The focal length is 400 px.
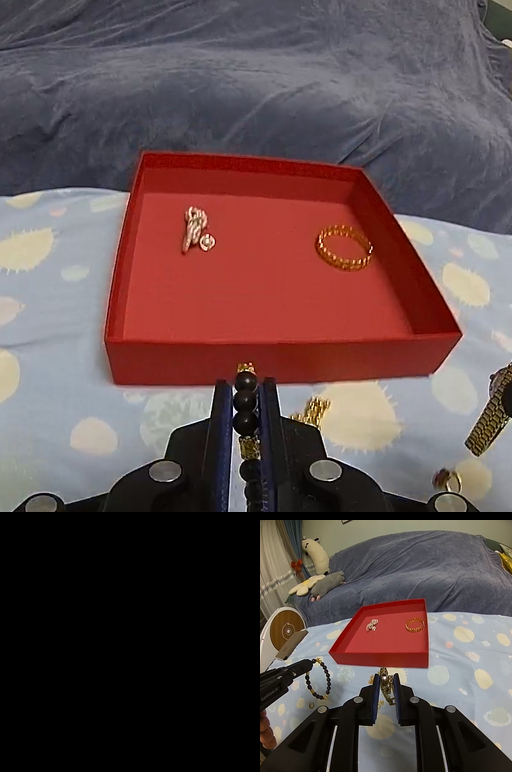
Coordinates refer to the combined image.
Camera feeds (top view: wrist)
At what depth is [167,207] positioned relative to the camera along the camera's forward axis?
40.0 cm

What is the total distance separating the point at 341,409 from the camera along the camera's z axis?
25.5cm

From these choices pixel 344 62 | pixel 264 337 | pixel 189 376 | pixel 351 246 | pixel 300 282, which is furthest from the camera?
pixel 344 62

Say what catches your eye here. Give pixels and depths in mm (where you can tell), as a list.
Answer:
- dark bead bracelet (247, 416)
- gold chain (315, 410)
- red box (279, 362): 242 mm
- red-stone ring (448, 479)
- blue-covered sofa (214, 73): 804 mm
- gold bangle (344, 249)

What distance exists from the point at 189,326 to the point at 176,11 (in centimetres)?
101.5

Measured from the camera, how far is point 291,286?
0.342 meters

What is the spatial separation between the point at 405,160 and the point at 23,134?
2.751ft

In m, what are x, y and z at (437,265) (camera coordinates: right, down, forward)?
(0.198, 0.007, 0.410)

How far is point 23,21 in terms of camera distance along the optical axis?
941mm

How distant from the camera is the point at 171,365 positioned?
0.756 ft

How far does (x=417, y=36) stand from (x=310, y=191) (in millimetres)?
1091

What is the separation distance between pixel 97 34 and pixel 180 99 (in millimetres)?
457

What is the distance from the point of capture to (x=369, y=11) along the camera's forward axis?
111.4cm

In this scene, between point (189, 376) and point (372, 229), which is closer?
point (189, 376)

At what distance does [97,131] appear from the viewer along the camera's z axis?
0.740 metres

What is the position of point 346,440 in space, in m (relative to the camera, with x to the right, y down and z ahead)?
(0.059, 0.119, 0.237)

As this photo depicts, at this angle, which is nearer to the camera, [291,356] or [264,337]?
[291,356]

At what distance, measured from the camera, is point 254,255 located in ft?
1.194
